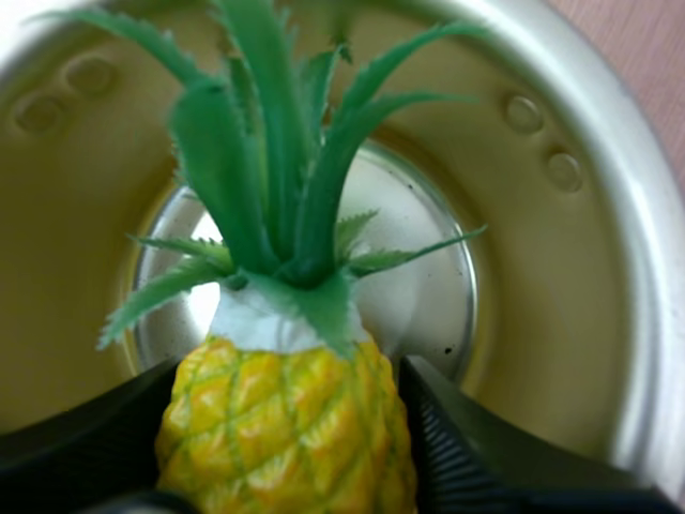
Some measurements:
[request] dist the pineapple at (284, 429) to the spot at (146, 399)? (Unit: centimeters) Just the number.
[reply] 3.7
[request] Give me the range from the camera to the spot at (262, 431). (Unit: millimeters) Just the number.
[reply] 73
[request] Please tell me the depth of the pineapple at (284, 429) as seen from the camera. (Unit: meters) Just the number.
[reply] 0.073
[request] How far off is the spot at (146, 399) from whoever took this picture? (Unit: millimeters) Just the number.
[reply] 90
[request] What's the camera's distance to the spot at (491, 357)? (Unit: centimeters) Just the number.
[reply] 13.7
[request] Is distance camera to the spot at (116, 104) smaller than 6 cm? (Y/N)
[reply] N
